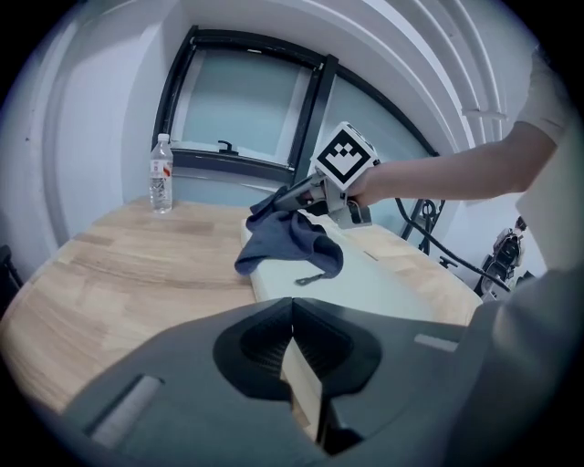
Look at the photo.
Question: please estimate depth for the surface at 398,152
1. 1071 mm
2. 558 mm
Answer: 1

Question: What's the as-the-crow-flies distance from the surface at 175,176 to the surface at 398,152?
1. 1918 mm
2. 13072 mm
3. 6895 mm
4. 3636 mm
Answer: 1

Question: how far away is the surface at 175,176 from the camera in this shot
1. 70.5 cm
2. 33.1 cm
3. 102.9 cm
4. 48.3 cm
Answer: 1

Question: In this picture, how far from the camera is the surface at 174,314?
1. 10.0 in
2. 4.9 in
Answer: 2

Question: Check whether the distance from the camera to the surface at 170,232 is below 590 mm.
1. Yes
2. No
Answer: 1

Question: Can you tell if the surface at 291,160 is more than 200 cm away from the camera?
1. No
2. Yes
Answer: 1

